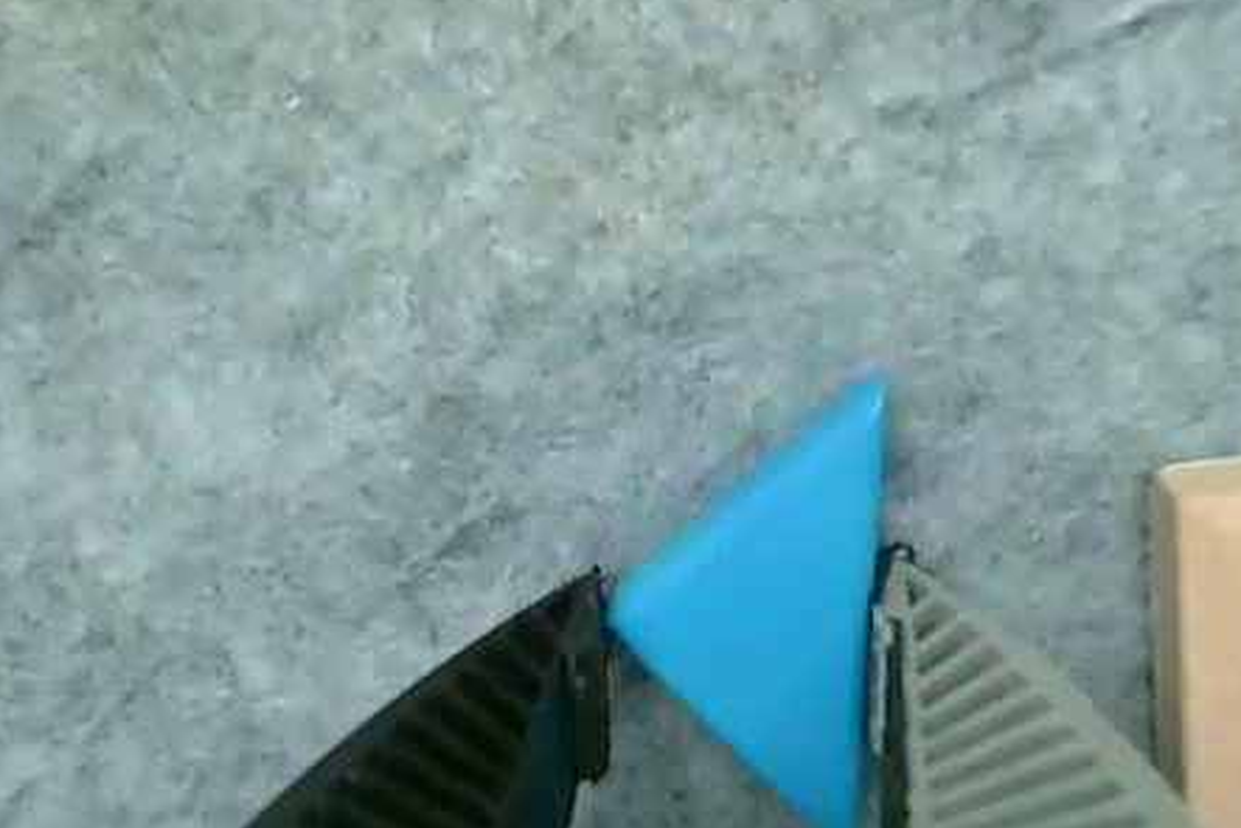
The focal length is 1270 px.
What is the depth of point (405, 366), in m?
0.12
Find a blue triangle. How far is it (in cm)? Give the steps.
Location: (770, 630)
Opposite edges: (612, 596), (869, 615)
Span in pixels = √((869 - 612)² + (615 - 596)²) = 258 px
Actual span ≈ 2.4 cm
Distance from the camera = focal length × actual span / span in pixels = 1270 × 2.4 / 258 = 11.8 cm
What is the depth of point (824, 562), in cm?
11.4
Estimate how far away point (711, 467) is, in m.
0.12
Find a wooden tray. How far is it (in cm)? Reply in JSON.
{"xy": [1228, 630], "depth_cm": 11.4}
